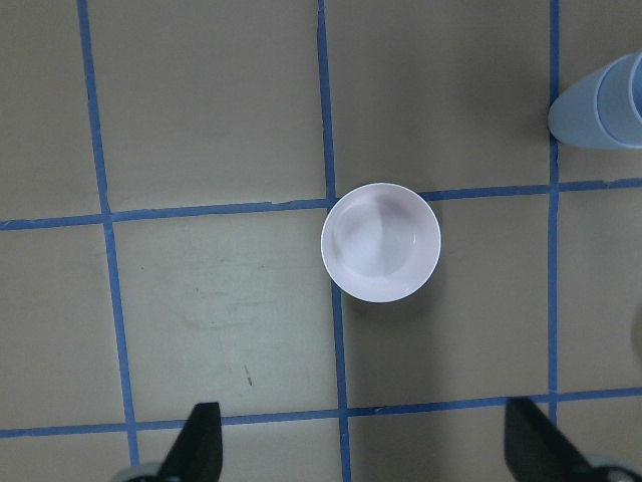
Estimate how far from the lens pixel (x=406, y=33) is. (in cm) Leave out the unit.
47.4

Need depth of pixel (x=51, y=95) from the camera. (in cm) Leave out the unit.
47.6

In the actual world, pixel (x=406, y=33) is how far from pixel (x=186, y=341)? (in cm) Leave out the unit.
40.1

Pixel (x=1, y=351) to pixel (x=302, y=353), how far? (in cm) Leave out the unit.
33.1

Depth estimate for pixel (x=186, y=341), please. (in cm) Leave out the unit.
51.2

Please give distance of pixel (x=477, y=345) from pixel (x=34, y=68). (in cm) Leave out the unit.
55.3

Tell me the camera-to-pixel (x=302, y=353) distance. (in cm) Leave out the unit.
51.6

